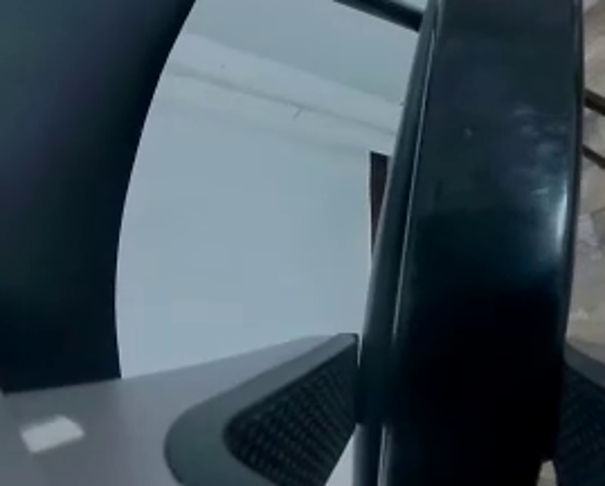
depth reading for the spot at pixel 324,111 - 104.3 centimeters
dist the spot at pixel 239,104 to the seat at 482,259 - 105.8 centimeters
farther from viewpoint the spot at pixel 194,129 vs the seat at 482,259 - the spot at pixel 194,129
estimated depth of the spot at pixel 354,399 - 11.6 centimeters
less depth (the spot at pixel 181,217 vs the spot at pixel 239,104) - the spot at pixel 239,104
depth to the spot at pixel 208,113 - 133.8 centimeters
